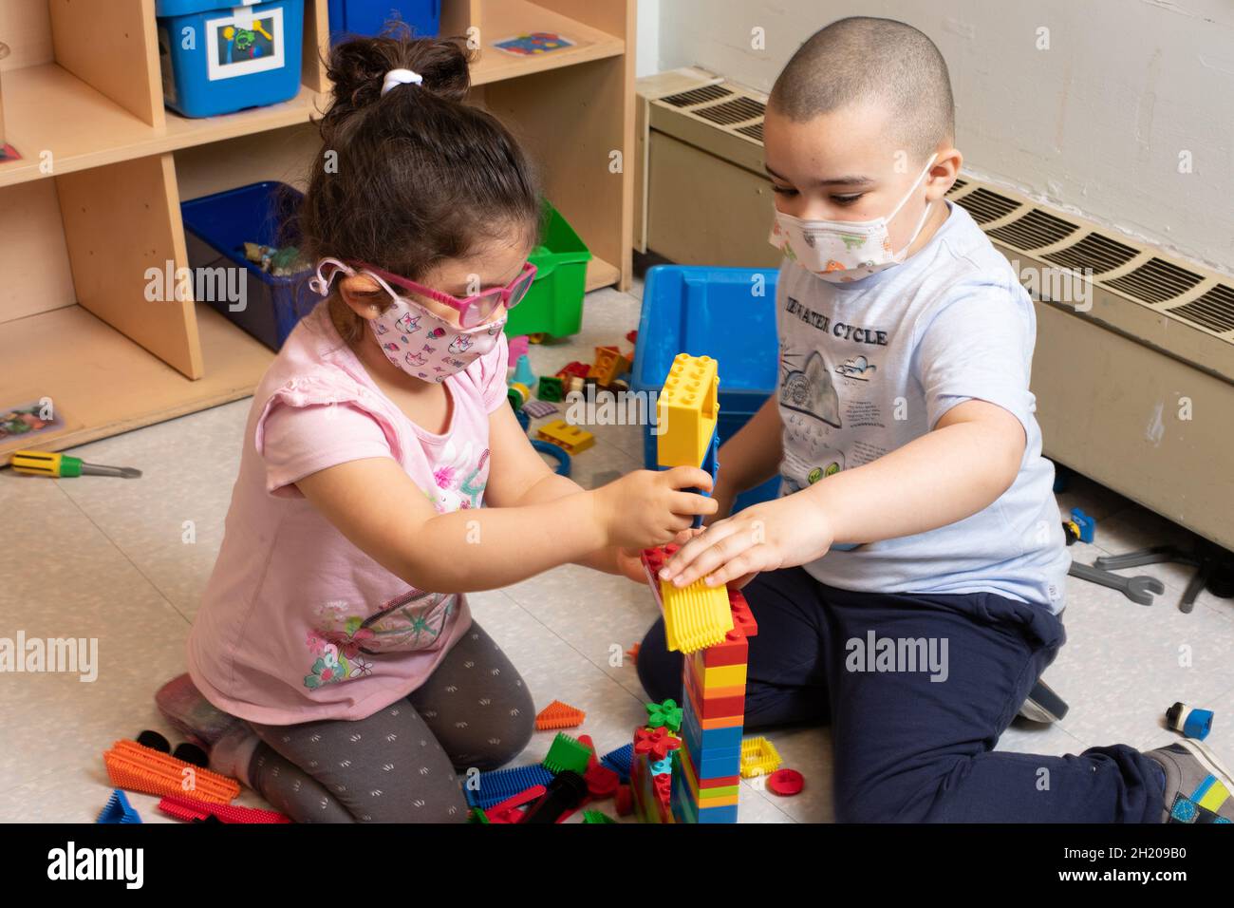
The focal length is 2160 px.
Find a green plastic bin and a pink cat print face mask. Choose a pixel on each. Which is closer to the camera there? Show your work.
Green plastic bin: at (553, 283), depth ≈ 222.9 cm
Pink cat print face mask: at (416, 330), depth ≈ 140.7 cm
Compare the depths: 140.7 < 222.9
Answer: pink cat print face mask
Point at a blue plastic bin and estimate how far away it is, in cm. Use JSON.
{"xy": [717, 336], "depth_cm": 211.9}
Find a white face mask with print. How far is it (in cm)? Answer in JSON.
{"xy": [844, 241], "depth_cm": 152.5}
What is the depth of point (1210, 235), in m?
1.919
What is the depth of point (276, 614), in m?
1.512
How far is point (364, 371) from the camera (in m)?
1.438
